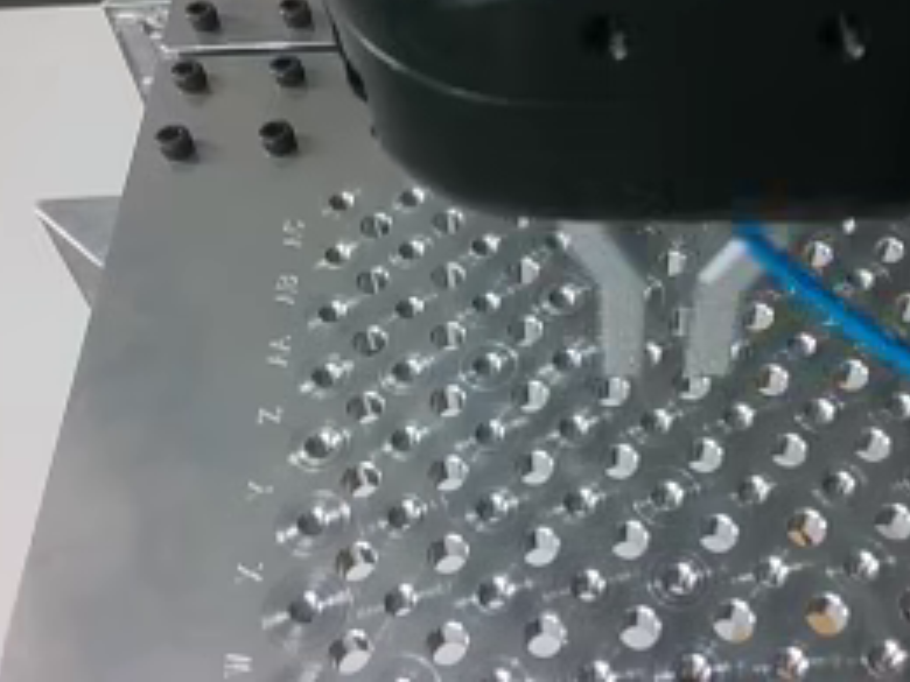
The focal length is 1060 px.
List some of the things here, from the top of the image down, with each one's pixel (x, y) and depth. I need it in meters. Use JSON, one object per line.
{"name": "black bolt", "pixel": [201, 15], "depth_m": 0.346}
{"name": "black bolt", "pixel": [288, 71], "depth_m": 0.330}
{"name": "black bolt", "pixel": [190, 78], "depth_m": 0.329}
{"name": "black bolt", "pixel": [278, 138], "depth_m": 0.311}
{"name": "black bolt", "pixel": [176, 141], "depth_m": 0.311}
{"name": "metal bracket", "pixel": [78, 229], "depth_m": 0.317}

